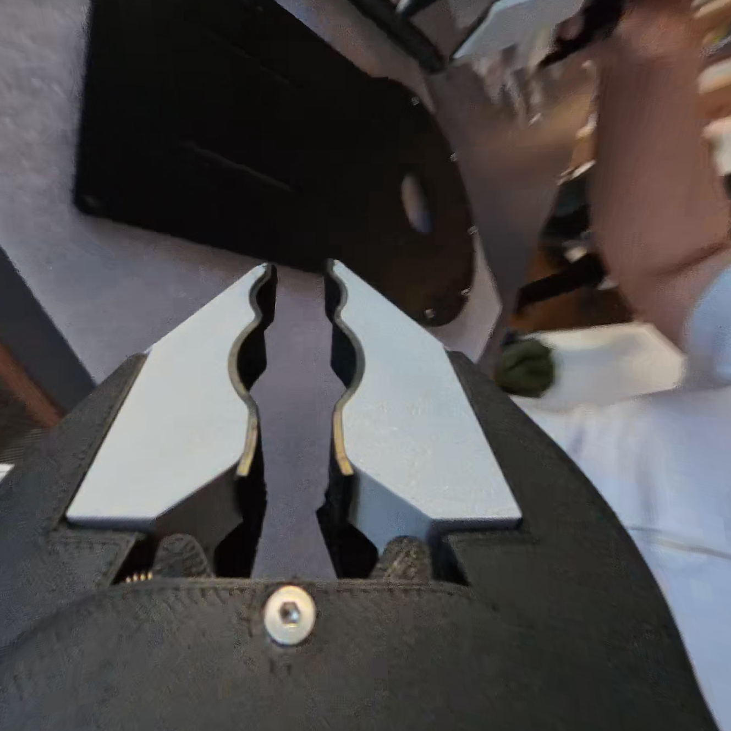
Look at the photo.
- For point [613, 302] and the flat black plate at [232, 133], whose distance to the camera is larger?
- point [613, 302]
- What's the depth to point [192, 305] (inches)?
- 6 in
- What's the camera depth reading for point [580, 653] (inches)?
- 2 in
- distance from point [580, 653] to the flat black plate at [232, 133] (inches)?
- 7 in
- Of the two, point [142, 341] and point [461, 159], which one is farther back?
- point [461, 159]
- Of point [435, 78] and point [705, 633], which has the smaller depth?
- point [705, 633]
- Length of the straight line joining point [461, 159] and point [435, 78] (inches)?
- 3 in
